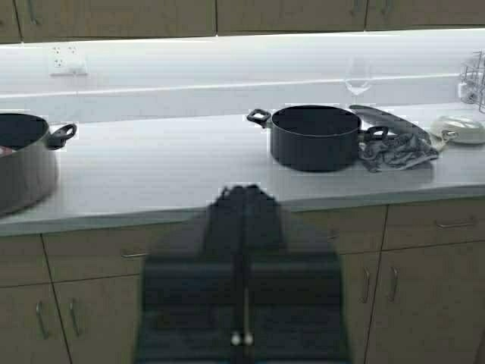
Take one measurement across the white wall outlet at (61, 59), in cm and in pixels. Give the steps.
Actual size ≈ 9.4 cm
Edge pixels: (49, 59), (85, 59)
Size in the image = 85 - 49 = 36 px
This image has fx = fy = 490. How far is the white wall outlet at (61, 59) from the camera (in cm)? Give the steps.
Distance from the camera = focal length · actual size / size in the image = 490 · 9.4 / 36 = 127.9 cm
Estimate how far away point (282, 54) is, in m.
1.38
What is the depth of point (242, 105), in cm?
142.5
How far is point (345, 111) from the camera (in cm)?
122.0
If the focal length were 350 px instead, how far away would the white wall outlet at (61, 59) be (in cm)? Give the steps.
Distance from the camera = focal length · actual size / size in the image = 350 · 9.4 / 36 = 91.4 cm
